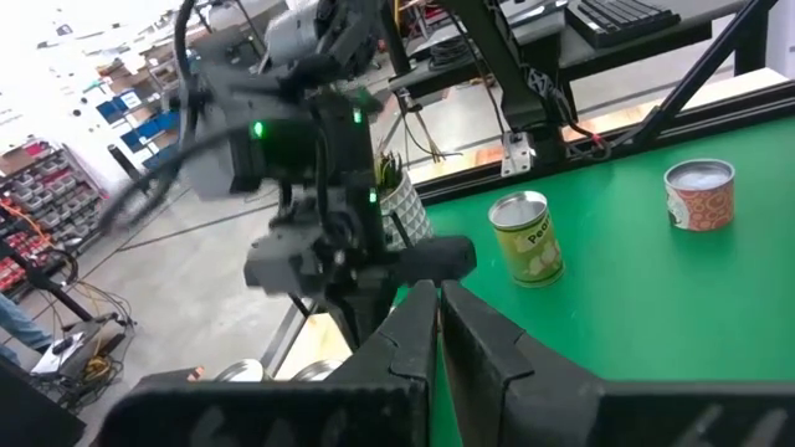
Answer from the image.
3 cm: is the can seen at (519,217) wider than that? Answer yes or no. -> Yes.
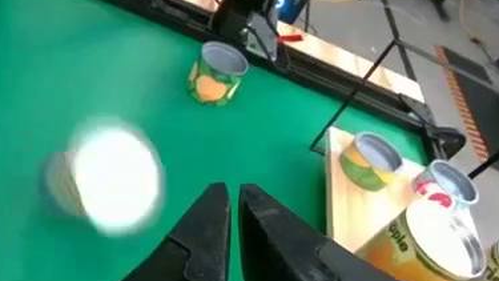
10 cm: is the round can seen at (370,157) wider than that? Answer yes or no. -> No.
